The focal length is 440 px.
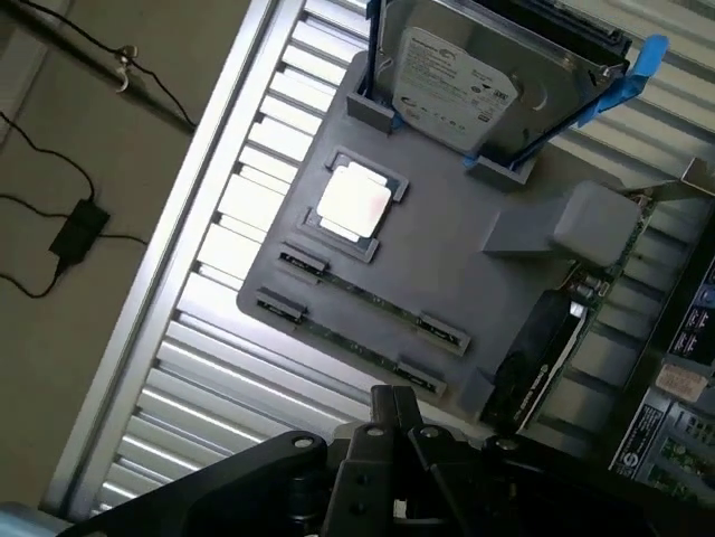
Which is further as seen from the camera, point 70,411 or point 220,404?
point 70,411

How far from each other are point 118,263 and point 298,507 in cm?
123.6

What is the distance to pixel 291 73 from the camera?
32.5cm

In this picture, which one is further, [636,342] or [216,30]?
[216,30]

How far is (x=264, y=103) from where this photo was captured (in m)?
0.322

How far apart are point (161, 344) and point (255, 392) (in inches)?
3.13

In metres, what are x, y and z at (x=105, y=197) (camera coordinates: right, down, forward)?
(-0.665, -0.202, 1.156)

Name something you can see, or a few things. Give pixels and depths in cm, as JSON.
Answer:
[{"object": "grey holder", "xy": [447, 253], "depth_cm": 31.5}, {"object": "ram", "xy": [364, 298], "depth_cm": 31.5}, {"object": "square chip", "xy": [354, 200], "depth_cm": 30.2}, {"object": "hard drive", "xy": [459, 84], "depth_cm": 22.0}]

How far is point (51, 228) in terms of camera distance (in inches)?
46.04

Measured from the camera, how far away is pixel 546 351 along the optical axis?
24.7 centimetres

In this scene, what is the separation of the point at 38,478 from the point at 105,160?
887 mm

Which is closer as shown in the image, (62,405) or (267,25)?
(267,25)

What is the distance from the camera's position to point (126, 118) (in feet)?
3.771

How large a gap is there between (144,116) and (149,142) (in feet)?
0.226

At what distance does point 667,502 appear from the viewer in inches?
3.18

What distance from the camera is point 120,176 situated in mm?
1153

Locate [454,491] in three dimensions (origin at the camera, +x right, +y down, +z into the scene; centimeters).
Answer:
(1.8, 4.0, 8.0)

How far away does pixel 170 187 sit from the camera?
1.147 metres
